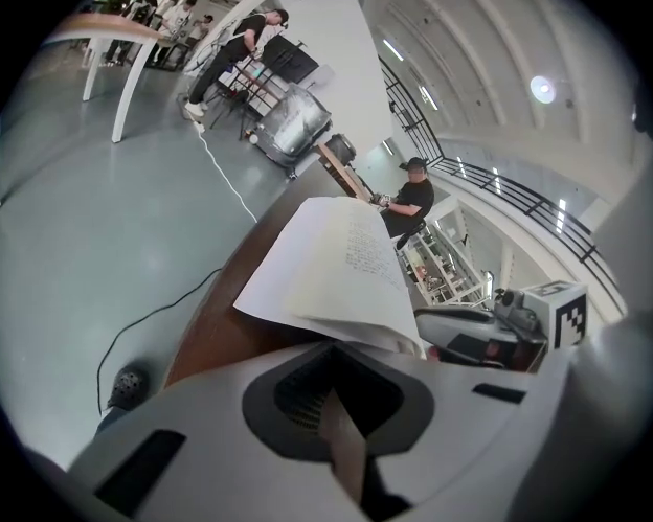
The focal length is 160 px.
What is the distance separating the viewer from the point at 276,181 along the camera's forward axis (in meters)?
1.884

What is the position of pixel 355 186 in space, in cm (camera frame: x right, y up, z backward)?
(29.2, 76.3, -151.7)

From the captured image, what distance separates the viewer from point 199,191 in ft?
3.024

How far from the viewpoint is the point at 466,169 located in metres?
3.095

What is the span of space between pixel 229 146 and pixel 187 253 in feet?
4.904

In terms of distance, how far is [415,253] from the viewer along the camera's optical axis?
2.847 m

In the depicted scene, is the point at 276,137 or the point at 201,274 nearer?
the point at 201,274

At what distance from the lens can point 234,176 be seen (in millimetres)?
1296

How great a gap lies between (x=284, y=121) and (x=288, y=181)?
84.4cm

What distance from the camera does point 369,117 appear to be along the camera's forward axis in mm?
2593

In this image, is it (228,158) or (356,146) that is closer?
(228,158)

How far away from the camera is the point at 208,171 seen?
1062 mm

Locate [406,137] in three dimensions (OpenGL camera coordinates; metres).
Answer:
(2.389, 3.738, -3.740)

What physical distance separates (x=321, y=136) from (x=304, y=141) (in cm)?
100.5

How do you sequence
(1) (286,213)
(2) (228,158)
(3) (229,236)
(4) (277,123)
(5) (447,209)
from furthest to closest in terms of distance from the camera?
(5) (447,209)
(4) (277,123)
(2) (228,158)
(3) (229,236)
(1) (286,213)

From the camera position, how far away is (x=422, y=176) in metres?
1.403

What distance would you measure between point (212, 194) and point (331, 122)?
2582 mm

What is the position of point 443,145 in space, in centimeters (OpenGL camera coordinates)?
(533.7, 533.7, -530.5)

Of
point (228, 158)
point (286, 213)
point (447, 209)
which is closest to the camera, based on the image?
point (286, 213)

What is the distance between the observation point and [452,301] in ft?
6.119

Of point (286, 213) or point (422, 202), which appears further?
point (422, 202)

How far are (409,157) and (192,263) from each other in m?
5.834

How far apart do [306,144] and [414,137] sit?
175.56 inches
